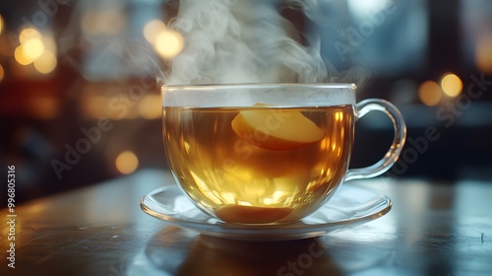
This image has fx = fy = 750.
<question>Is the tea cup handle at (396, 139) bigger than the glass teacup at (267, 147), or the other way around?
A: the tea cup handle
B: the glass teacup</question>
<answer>B</answer>
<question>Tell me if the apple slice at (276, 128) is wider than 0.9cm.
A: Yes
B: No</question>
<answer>A</answer>
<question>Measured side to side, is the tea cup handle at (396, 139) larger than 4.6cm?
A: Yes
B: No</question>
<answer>B</answer>
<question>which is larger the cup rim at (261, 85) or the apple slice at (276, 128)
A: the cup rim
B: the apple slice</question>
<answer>A</answer>
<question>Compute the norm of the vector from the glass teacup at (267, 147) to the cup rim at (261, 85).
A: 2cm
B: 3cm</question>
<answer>B</answer>
